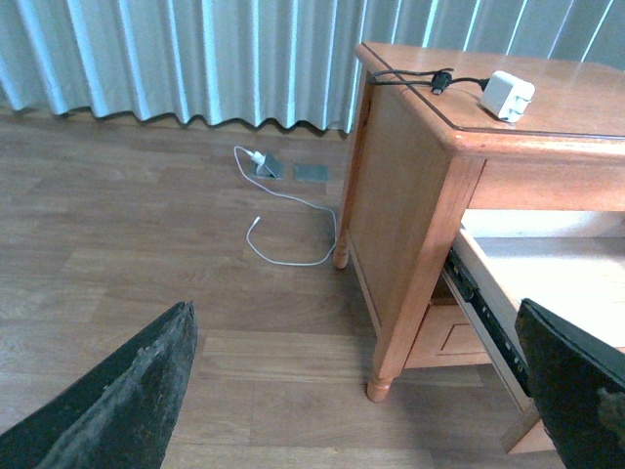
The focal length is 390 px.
Prompt: What's the left-right separation from the fingertips to the black plug at pixel column 441, row 78? Roughly is fine. Tell me briefly.
Response: Roughly 14 cm right.

Prompt: Distance from the jaw tips to the black plug at pixel column 441, row 78 along the approach axis? Roughly is fine. Tell me briefly.
Response: 40 cm along the approach axis.

Prompt: Test item: indicate whether the charger at pixel column 506, row 97 is located left or right of the gripper. Tell me briefly.
Response: Right, I think.

Prompt: If we only count the gripper's forward direction, how far is the charger at pixel column 506, row 97 from the fingertips? Roughly is fine. Tell me briefly.
Response: 32 cm forward.

